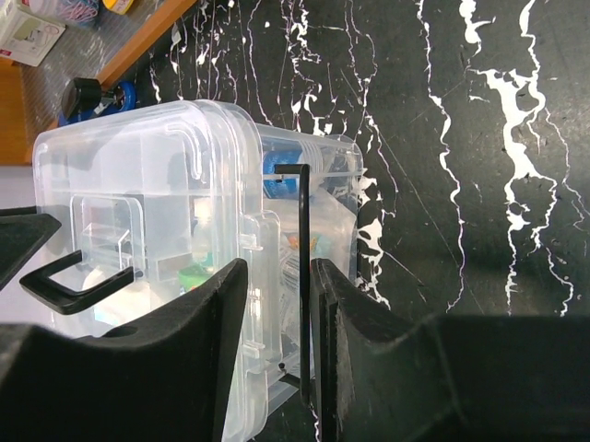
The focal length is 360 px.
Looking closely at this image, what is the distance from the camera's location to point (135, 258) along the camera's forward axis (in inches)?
7.83

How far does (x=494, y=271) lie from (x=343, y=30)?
0.185m

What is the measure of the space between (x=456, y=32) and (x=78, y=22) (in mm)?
431

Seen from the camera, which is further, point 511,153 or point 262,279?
point 511,153

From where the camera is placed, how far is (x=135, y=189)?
0.189m

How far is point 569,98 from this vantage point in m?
0.180

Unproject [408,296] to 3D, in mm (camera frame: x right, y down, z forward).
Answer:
(75, 48, 241)

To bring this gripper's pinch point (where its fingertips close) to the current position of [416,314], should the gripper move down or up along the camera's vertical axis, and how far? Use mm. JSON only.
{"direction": "down", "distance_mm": 43}

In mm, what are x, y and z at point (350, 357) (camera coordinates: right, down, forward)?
(10, 24, 66)

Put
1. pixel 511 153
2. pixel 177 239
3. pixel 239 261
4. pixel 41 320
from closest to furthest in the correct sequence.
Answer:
pixel 239 261
pixel 177 239
pixel 511 153
pixel 41 320

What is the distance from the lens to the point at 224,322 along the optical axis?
11.1 cm

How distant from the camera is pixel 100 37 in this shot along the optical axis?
0.431 metres

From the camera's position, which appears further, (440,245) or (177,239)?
(440,245)

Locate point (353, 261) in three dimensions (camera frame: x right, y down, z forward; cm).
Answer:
(4.1, 2.7, 25.9)

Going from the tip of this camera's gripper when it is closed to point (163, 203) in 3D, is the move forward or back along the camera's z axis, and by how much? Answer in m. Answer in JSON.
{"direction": "forward", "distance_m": 0.028}

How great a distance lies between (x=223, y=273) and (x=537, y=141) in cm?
17.7

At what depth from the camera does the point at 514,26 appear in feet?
0.623

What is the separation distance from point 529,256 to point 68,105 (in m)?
0.451

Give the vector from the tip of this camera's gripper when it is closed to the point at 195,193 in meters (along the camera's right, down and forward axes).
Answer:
(-0.037, -0.031, 0.014)

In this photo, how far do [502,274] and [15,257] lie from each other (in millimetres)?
295

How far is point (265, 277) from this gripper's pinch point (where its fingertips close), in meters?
0.007

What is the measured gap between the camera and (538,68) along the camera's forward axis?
186mm

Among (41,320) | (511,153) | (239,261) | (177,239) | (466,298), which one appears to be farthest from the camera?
(41,320)

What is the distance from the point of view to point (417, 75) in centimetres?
22.3

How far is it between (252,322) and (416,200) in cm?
13.6

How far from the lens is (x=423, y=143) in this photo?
0.225 m

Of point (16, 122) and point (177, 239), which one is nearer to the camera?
point (177, 239)
